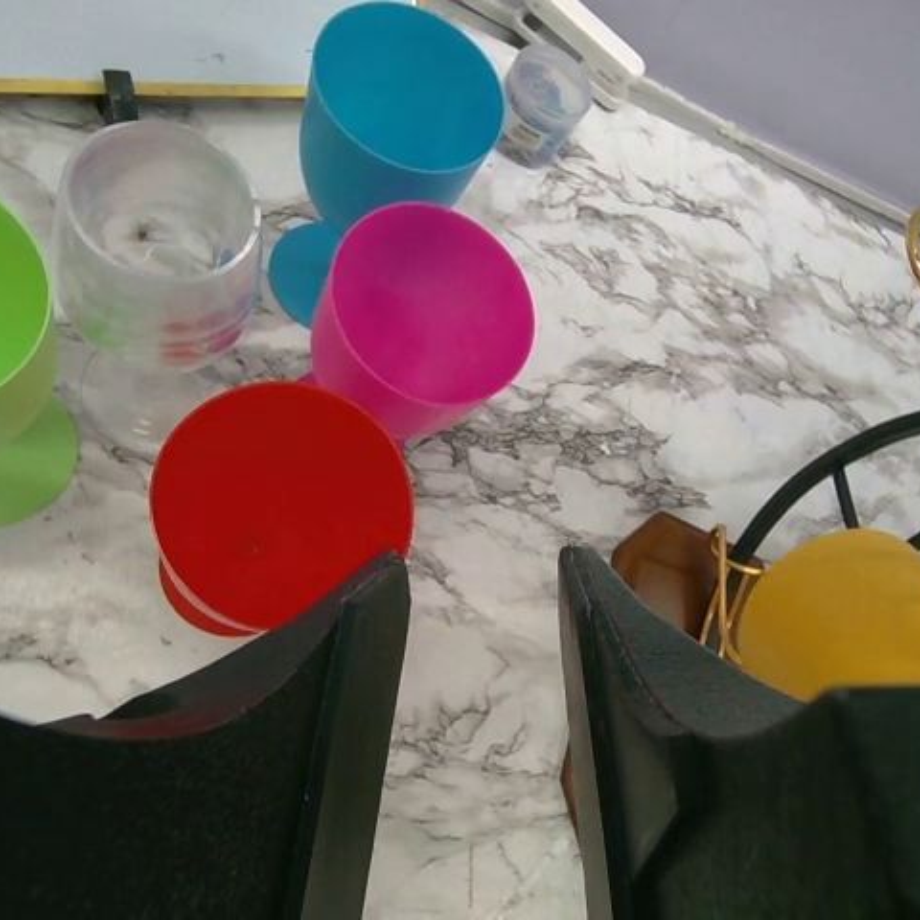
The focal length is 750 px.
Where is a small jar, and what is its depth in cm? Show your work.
Location: (547, 87)
Endpoints: (513, 160), (566, 54)
Apparent size = sqrt((566 - 513)**2 + (160 - 54)**2) = 119 px
True size ~ 7.7 cm
Distance from the camera = focal length * true size / apparent size = 750 * 7.7 / 119 = 48.5 cm
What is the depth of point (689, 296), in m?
0.580
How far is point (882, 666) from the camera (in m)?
0.226
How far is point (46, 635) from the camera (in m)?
0.342
